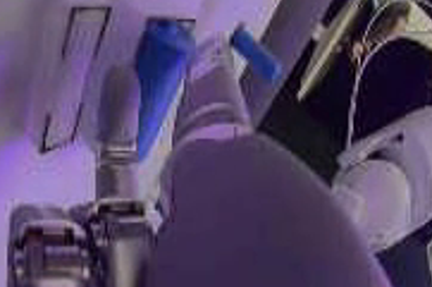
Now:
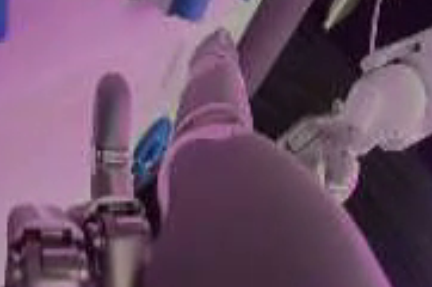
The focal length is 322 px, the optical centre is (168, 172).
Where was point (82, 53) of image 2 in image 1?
out of view
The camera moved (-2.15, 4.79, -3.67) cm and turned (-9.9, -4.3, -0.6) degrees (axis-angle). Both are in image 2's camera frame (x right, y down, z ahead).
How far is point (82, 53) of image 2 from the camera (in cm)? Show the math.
Match in image 1: out of view, so can't triangulate
Depth by eye: about 19.0 cm
